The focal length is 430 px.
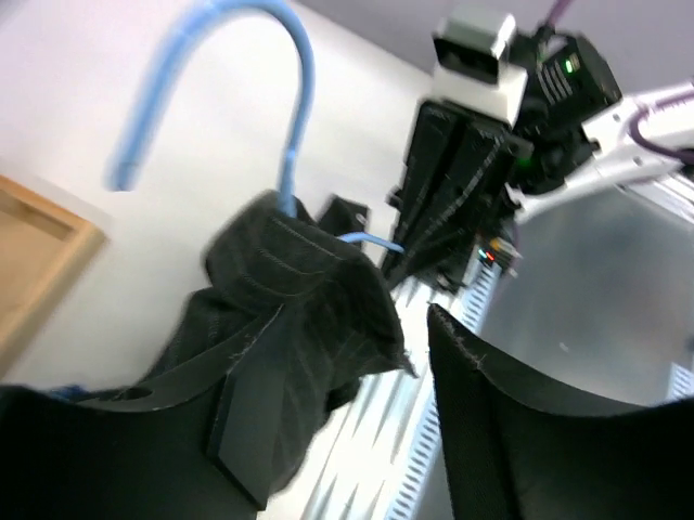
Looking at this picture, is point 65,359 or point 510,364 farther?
point 65,359

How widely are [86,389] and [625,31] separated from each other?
87.9 centimetres

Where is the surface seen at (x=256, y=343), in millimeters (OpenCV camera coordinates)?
(-24, 21, 106)

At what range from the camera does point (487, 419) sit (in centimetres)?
7.9

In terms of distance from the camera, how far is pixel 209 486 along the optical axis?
0.245 ft

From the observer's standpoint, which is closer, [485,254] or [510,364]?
[510,364]

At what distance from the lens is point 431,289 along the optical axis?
640 mm

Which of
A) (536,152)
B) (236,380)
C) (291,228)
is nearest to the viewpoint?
(236,380)

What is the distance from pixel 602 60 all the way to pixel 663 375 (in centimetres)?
60.4

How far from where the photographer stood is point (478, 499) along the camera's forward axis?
0.280 feet

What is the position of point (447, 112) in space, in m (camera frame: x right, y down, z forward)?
(0.061, -0.096, 0.271)

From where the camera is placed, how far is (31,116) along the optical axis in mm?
583

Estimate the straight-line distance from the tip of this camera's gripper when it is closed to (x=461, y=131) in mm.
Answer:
177

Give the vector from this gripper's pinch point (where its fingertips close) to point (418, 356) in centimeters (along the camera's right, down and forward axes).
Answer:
(9.3, 11.9, 45.7)

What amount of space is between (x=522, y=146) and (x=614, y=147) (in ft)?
0.652

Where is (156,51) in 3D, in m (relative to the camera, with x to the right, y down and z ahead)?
(-0.303, -0.324, 0.649)

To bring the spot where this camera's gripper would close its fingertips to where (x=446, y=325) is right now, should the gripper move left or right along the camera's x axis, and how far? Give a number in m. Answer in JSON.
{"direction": "right", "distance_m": 0.026}

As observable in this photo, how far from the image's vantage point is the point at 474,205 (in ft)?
0.960

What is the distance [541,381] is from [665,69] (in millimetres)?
776

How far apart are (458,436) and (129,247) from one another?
22.27 inches

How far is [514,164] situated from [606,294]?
1.795 feet

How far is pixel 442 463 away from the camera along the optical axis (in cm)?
57.1

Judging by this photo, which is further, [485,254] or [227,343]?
[485,254]

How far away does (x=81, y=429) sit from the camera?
0.151 ft

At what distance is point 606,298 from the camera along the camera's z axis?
70.3cm

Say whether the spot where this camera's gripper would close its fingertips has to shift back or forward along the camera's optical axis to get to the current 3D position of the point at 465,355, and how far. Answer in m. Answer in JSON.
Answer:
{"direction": "back", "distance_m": 0.052}

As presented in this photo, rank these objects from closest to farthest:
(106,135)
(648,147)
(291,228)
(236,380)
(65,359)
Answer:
1. (236,380)
2. (291,228)
3. (648,147)
4. (65,359)
5. (106,135)
